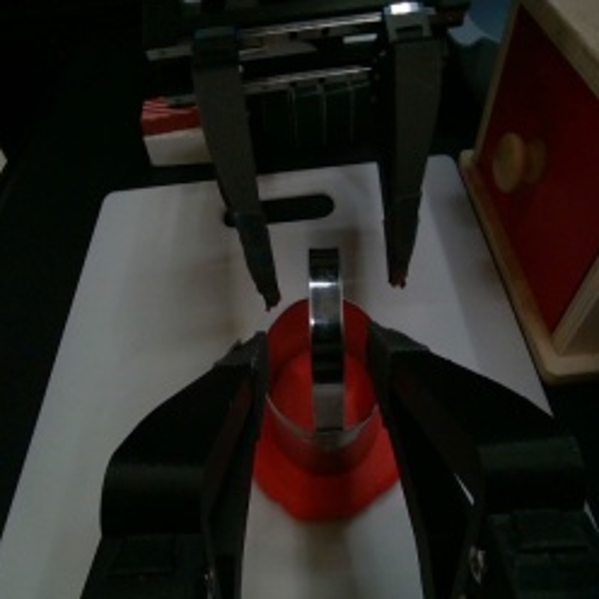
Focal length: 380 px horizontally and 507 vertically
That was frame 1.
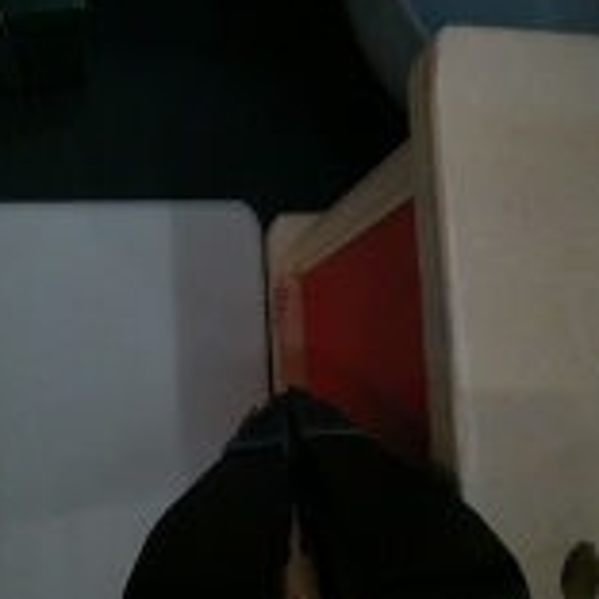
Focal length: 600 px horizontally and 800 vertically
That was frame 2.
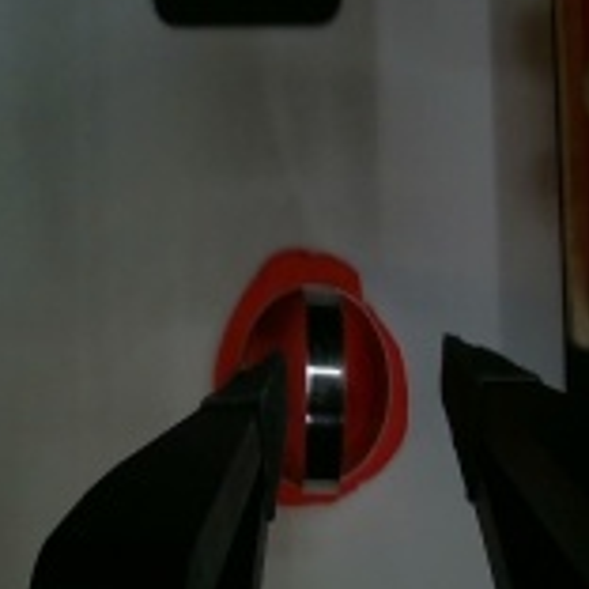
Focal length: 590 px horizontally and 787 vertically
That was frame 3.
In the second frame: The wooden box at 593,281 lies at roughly 11.1 cm from the camera.
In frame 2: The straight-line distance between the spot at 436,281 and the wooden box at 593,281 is 3.0 cm.
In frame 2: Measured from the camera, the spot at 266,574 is 7.5 cm away.
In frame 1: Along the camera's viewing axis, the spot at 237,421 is 9.7 cm out.
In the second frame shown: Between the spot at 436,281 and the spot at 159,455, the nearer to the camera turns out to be the spot at 436,281.
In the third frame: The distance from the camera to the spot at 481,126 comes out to 26.7 cm.
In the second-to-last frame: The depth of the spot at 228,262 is 20.4 cm.
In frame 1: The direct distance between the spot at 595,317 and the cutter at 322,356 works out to 14.9 cm.
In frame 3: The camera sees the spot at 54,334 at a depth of 25.7 cm.
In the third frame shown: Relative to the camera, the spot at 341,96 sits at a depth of 26.4 cm.
